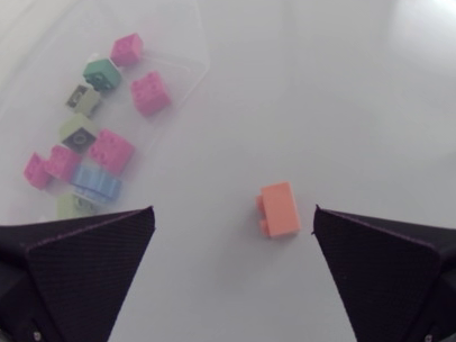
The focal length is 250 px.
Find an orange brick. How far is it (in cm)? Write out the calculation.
Location: (277, 209)
Opposite edges: (272, 184), (282, 236)
Size in the image = √((282 − 272)² + (236 − 184)²) = 53 px
Physical size ≈ 3.3 cm
Depth = focal length × physical size / size in the image = 250 × 3.3 / 53 = 15.6 cm
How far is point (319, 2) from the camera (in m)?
0.264
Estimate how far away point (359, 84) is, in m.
0.207
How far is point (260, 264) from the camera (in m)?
0.165
